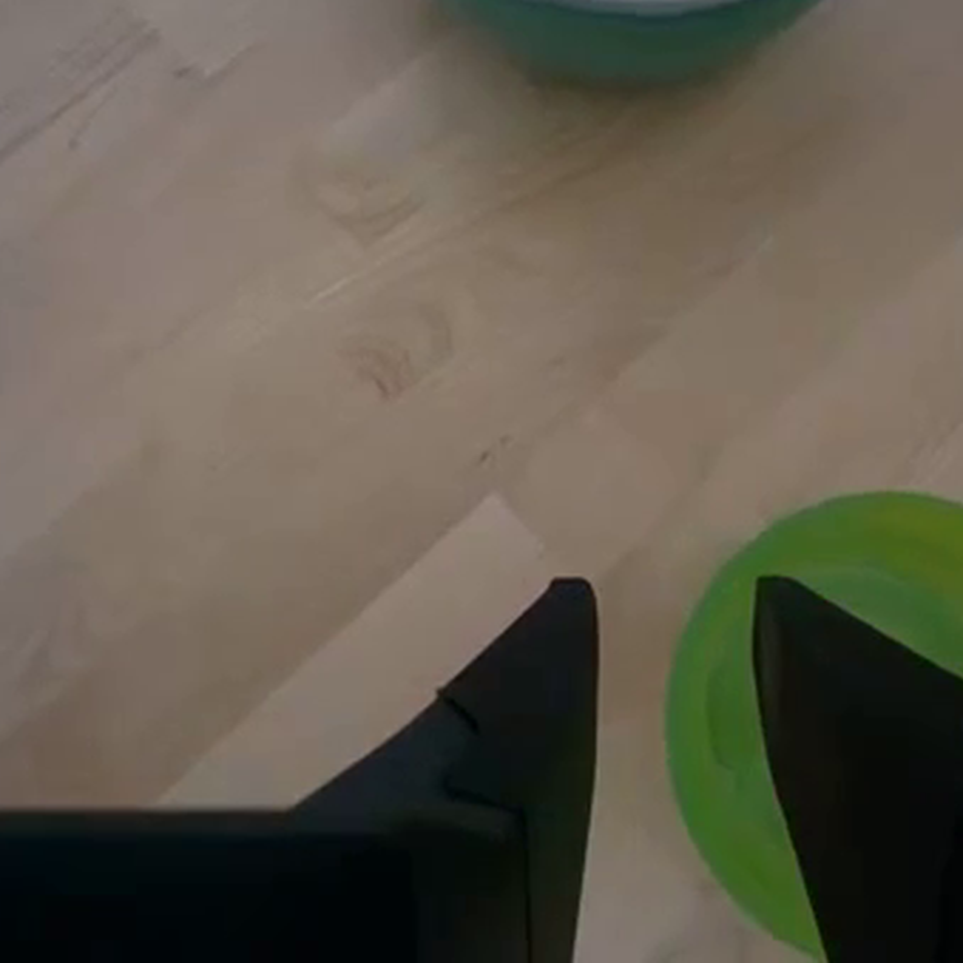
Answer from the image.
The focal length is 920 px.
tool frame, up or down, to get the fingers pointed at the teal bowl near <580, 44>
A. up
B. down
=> A
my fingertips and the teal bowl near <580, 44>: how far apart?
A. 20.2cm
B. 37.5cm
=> A
